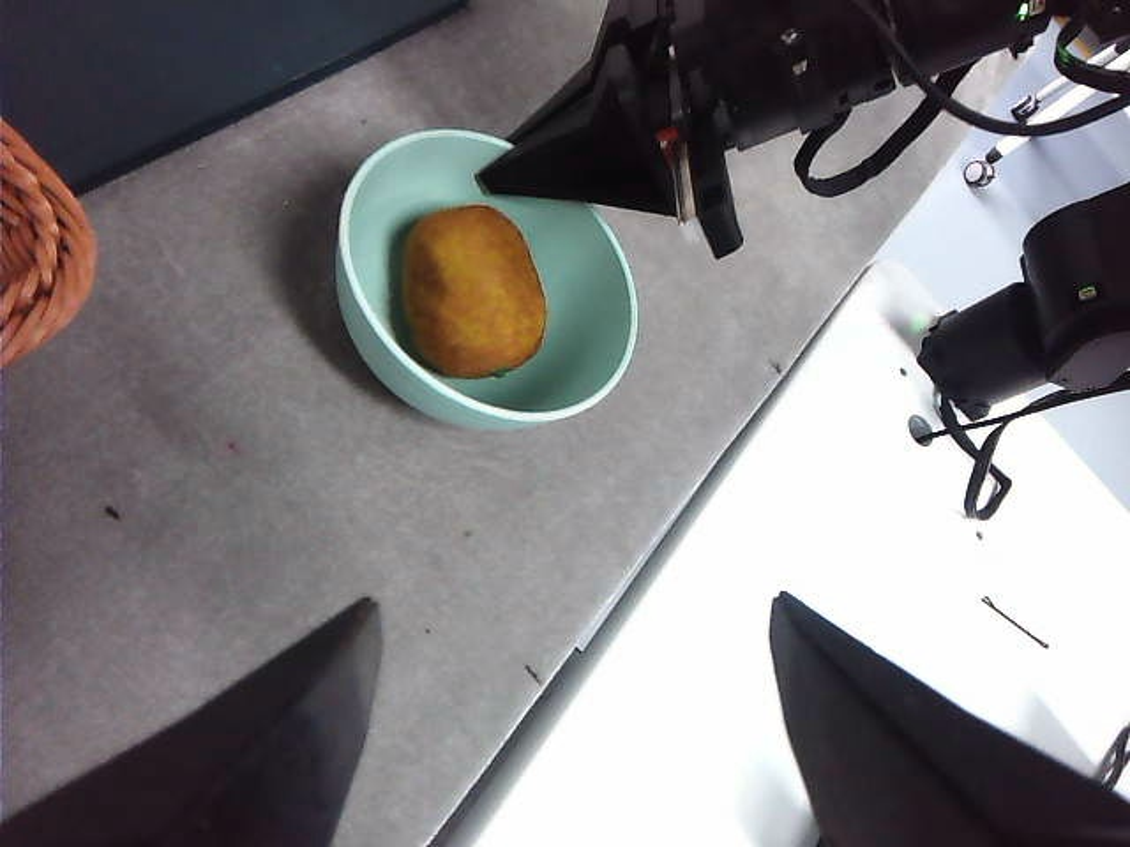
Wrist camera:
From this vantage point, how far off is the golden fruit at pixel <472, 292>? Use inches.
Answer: 11.8 inches
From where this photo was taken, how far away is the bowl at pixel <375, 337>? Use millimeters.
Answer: 267 millimeters
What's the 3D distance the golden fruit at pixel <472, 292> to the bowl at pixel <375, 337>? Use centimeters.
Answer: 4.8 centimeters
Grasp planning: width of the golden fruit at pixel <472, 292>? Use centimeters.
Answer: 5.5 centimeters
